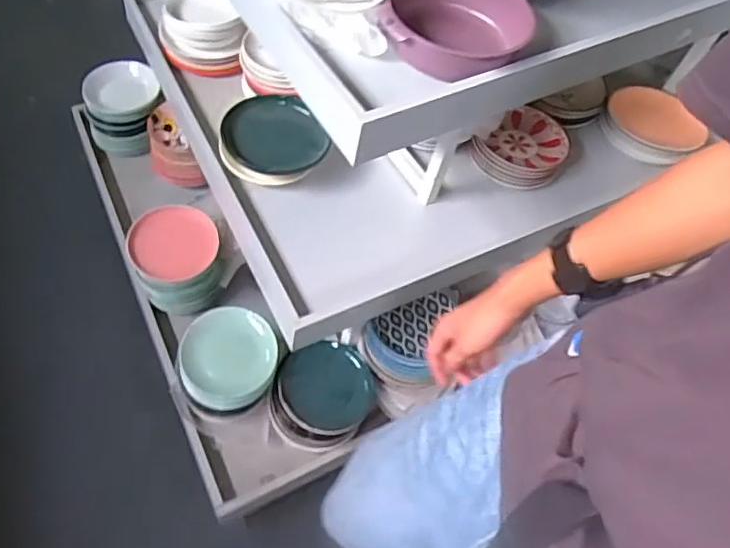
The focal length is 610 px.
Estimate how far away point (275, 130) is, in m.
1.18
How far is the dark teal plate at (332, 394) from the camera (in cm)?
122.8
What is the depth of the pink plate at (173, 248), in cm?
137.8
